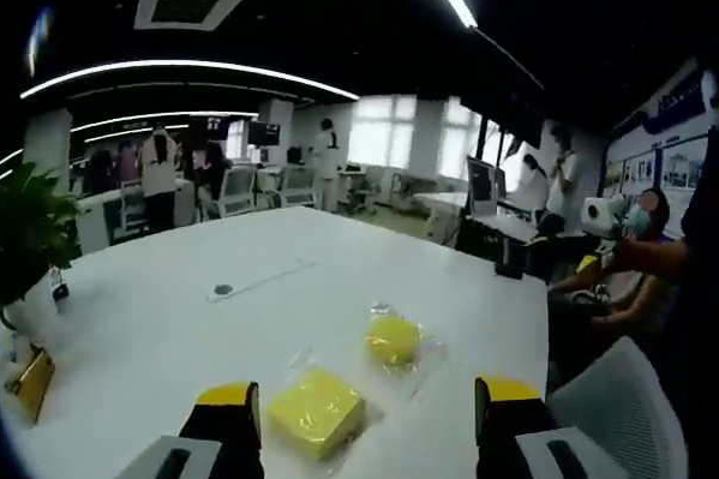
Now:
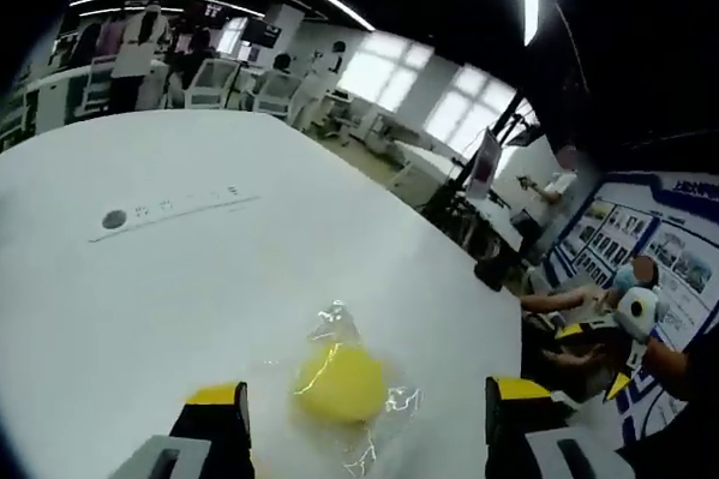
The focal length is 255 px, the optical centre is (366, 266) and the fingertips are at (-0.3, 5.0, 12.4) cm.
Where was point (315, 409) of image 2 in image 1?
[376, 352]
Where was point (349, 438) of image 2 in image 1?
[402, 372]
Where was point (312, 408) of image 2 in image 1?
[374, 352]
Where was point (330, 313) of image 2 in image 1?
[381, 309]
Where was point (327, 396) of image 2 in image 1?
[382, 345]
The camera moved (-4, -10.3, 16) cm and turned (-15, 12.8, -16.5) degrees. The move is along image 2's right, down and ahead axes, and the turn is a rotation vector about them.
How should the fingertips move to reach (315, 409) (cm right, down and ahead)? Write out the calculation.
Same point in image 1: (376, 352)
Lens distortion: too large to triangulate
Depth ≈ 17.2 cm
Right of the camera ≈ -4.0 cm
Down from the camera ≈ 11.1 cm
From the fingertips = (right, down, depth) − fingertips = (-4.0, 11.1, 17.2) − (-0.3, 5.0, 12.4) = (-3.7, 6.1, 4.8) cm
Between the fingers? no
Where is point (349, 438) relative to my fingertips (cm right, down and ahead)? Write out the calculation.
Same point in image 1: (402, 372)
Lens distortion: too large to triangulate
Depth ≈ 19.3 cm
Right of the camera ≈ -1.5 cm
Down from the camera ≈ 15.7 cm
From the fingertips = (right, down, depth) − fingertips = (-1.5, 15.7, 19.3) − (-0.3, 5.0, 12.4) = (-1.2, 10.7, 6.9) cm
Between the fingers? no
